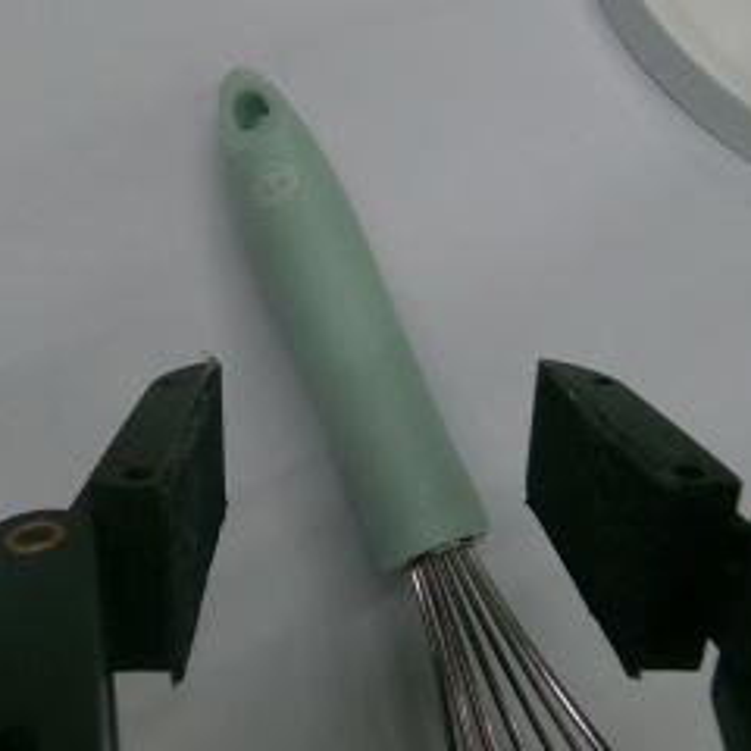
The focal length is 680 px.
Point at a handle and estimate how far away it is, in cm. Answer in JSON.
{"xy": [411, 483], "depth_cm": 12.2}
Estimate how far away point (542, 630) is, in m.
0.14
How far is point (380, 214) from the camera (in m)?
0.17
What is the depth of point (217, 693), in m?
0.13
